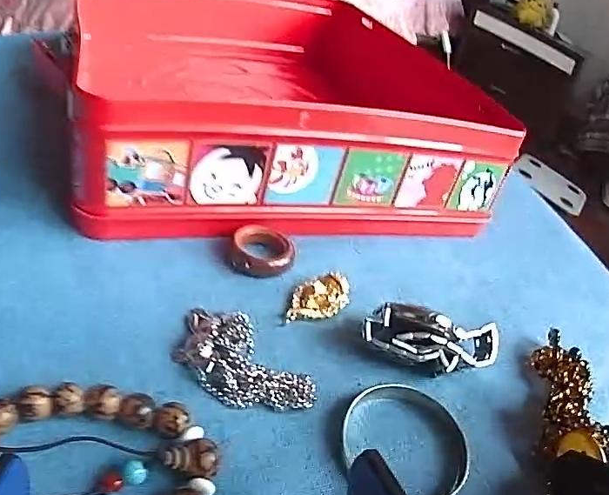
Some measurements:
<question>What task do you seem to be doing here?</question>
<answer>Sorting or picking up jewelry</answer>
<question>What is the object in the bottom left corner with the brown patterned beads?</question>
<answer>A beaded bracelet or necklace</answer>
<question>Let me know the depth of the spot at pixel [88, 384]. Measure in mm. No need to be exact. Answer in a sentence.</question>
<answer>The z-distance from the camera to the spot at pixel [88, 384] is 158 mm.</answer>
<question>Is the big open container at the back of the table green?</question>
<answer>No, the big open container is red.</answer>
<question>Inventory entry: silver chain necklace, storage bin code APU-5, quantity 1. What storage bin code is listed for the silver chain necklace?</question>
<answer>The storage bin code listed is APU-5.</answer>
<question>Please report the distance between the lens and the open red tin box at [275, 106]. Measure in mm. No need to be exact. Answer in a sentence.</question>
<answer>The range from the camera to the open red tin box at [275, 106] is 202 mm.</answer>
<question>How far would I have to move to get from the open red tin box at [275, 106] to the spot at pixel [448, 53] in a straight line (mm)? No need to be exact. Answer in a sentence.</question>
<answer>The distance separating the open red tin box at [275, 106] and the spot at pixel [448, 53] is roughly 2081 mm.</answer>
